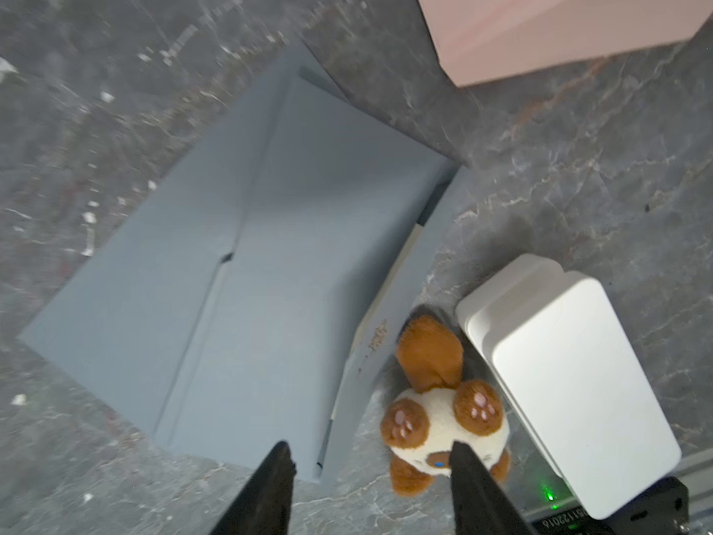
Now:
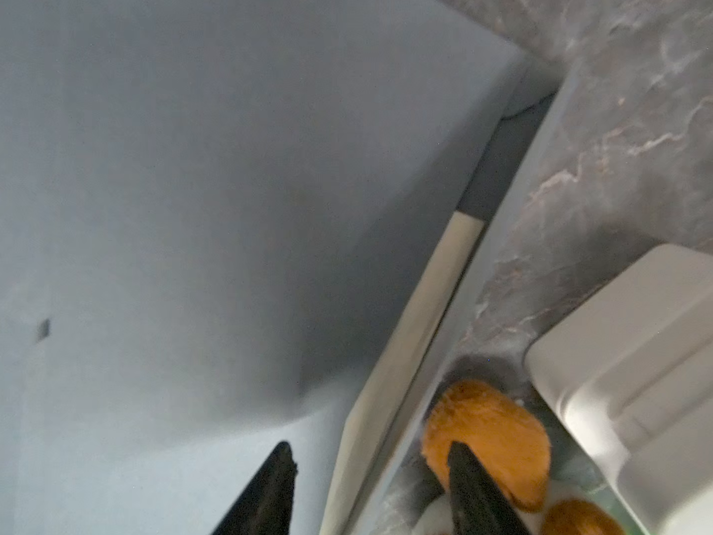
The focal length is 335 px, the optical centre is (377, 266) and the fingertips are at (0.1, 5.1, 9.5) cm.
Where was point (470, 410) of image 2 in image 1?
[421, 328]
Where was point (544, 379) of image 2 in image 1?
[462, 318]
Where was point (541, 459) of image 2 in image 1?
[458, 356]
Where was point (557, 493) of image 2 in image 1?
[467, 377]
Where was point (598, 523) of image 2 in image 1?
[482, 385]
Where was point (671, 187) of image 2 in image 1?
[526, 223]
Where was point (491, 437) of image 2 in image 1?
[432, 344]
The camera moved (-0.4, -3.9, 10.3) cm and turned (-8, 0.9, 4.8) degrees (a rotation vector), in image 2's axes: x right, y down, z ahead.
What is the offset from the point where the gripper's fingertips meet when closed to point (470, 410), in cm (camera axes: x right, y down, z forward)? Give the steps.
Same point in image 1: (421, 328)
Lens distortion: small
Without the rotation = (421, 328) rotated by (8, -0.9, -4.8) degrees = (418, 277)
Parallax in y = 277 - 410 = -133 px
Pixels from centre = 277 - 266 = 11 px
Depth = (focal length × move down - pixels from centre × move ahead) / parallax = (335 × (-3.9) - 11 × 10.3) / (-133) = (-1306.5 - 113.3) / (-133) = -1419.8 / (-133) = 10.7 cm
Right of the camera ≈ 3.0 cm
Down from the camera ≈ 4.3 cm
From the fingertips = (right, down, depth) - fingertips = (3.0, 4.3, 10.7) - (0.1, 5.1, 9.5) = (2.9, -0.8, 1.2) cm
Between the fingers? maybe
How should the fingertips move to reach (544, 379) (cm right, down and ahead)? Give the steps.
Same point in image 1: (462, 318)
Lens distortion: small
Without the rotation = (462, 318) rotated by (8, -0.9, -4.8) degrees = (458, 264)
Parallax in y = 264 - 379 = -115 px
Pixels from centre = 264 - 266 = -2 px
Depth = (focal length × move down - pixels from centre × move ahead) / parallax = (335 × (-3.9) - (-2) × 10.3) / (-115) = (-1306.5 - (-20.6)) / (-115) = -1285.9 / (-115) = 11.2 cm
Right of the camera ≈ 5.6 cm
Down from the camera ≈ 3.5 cm
From the fingertips = (right, down, depth) - fingertips = (5.6, 3.5, 11.2) - (0.1, 5.1, 9.5) = (5.5, -1.6, 1.7) cm
Between the fingers? no
